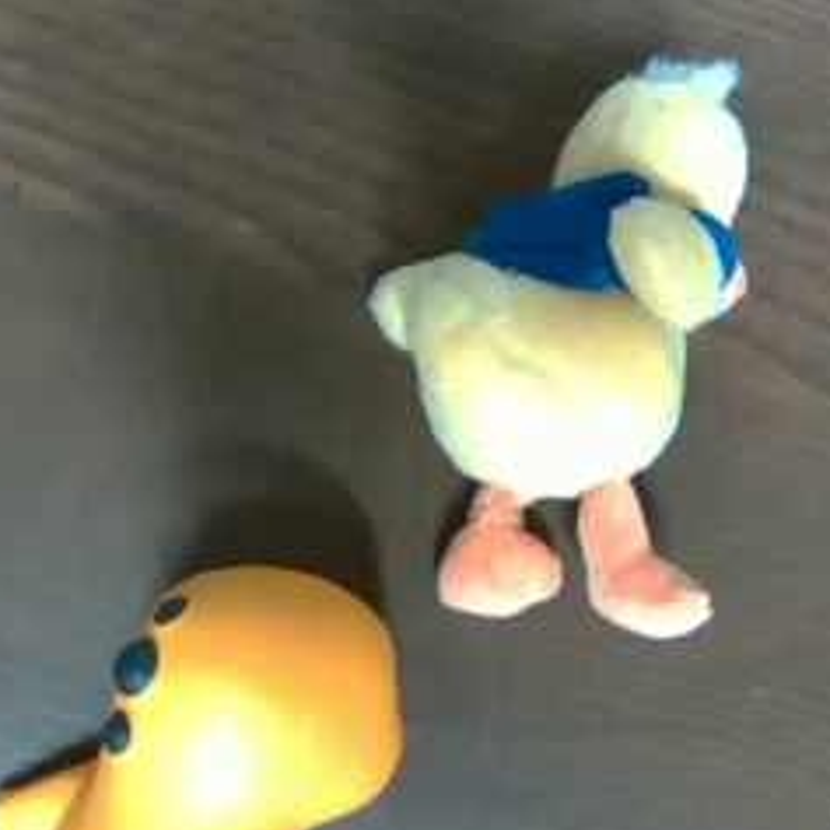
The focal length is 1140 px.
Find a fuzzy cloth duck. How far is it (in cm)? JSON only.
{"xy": [541, 320], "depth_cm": 26.0}
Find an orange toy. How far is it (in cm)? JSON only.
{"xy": [250, 744], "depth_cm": 24.2}
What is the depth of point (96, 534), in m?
0.309
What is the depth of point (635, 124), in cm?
28.3
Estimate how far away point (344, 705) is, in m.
0.252
